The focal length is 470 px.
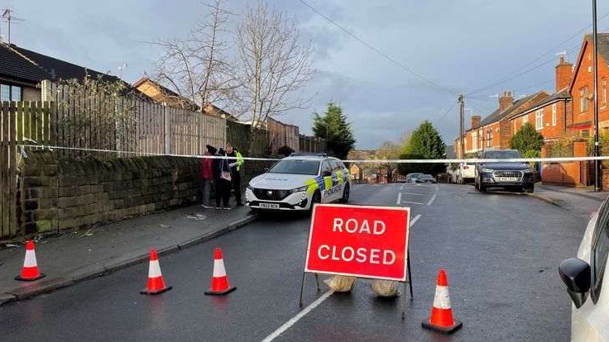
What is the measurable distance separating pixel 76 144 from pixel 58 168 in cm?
96

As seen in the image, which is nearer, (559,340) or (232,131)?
(559,340)

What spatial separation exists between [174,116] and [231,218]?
3.86 meters

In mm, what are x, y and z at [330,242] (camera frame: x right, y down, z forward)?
(301, 827, 5405)

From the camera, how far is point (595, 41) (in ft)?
58.6

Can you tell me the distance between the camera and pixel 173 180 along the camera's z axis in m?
12.3

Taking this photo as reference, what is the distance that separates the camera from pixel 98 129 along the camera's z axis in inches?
394

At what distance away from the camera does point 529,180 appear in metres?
17.8

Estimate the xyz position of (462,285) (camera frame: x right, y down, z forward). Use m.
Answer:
(1.97, 1.43, 5.83)

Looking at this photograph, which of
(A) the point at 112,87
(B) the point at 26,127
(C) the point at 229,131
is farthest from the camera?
(C) the point at 229,131

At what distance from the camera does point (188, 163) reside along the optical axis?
13.1 meters

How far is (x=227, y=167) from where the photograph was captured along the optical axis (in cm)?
1259

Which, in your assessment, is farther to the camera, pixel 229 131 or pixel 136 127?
pixel 229 131

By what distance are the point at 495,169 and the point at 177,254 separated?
1400 centimetres

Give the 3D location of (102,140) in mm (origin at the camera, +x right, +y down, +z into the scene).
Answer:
(-4356, -650, 10127)

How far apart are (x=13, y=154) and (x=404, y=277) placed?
7056 mm

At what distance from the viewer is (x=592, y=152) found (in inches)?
801

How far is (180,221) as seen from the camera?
10607mm

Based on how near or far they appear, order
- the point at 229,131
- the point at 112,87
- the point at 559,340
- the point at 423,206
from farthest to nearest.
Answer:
the point at 229,131 → the point at 423,206 → the point at 112,87 → the point at 559,340

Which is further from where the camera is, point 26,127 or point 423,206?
point 423,206

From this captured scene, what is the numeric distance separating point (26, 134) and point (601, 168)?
19.4 metres

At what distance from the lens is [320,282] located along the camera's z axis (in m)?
6.16

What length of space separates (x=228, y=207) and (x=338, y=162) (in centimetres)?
403
